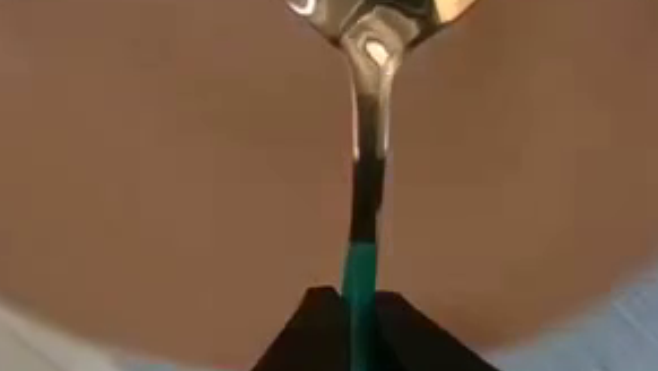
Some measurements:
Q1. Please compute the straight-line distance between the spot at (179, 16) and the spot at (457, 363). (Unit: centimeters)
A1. Around 12.7cm

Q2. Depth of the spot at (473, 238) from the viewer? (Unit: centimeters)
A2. Around 20.7cm

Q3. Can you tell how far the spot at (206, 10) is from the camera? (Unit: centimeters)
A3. Around 17.8cm

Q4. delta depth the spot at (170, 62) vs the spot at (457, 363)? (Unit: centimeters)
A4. Around 10.7cm

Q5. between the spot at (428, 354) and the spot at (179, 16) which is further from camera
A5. The spot at (179, 16)

